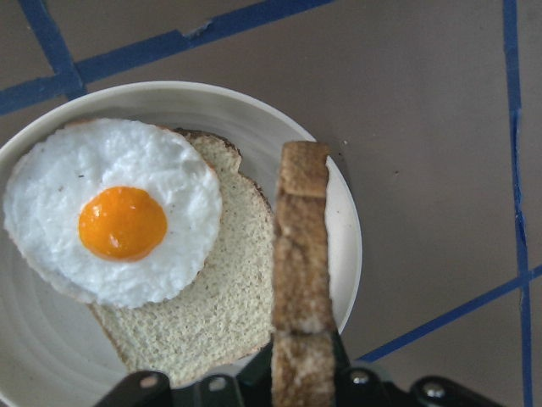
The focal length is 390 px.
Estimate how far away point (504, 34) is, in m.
0.236
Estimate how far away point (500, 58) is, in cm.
24.0
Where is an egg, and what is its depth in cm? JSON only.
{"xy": [113, 201], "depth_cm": 16.7}
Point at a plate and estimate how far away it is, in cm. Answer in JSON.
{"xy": [59, 360], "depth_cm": 20.6}
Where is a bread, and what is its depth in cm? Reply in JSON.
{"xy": [303, 322], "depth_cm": 11.6}
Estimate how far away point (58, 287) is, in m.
0.180
